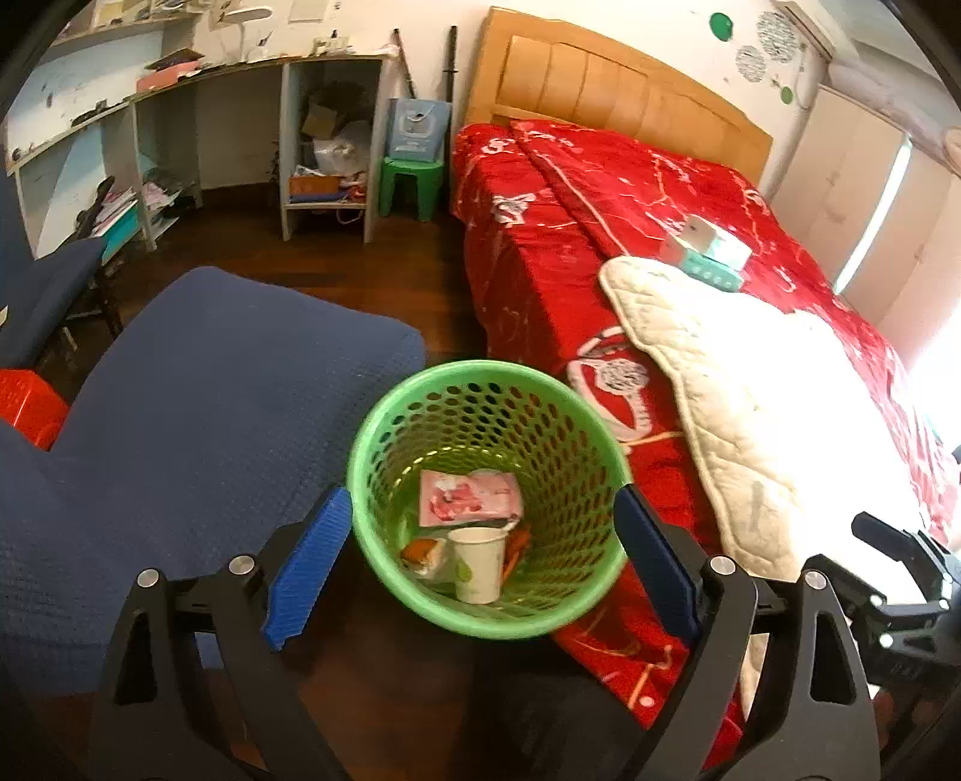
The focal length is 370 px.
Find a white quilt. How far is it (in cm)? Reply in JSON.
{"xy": [792, 449], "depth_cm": 28.6}
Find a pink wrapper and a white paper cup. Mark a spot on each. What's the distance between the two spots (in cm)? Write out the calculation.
Pink wrapper: pixel (451, 500), depth ≈ 45.5 cm
White paper cup: pixel (478, 546), depth ≈ 38.0 cm
Offset in the image plane ≈ 4.7 cm
Depth offset = 45.5 - 38.0 = 7.5 cm
Total distance = √(offset in the image plane² + depth offset²) = √(4.7² + 7.5²) = 8.9 cm
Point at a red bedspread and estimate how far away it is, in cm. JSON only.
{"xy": [548, 199], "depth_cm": 78.2}
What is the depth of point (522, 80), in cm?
116.1
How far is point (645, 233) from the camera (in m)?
0.623
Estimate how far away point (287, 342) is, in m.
0.375
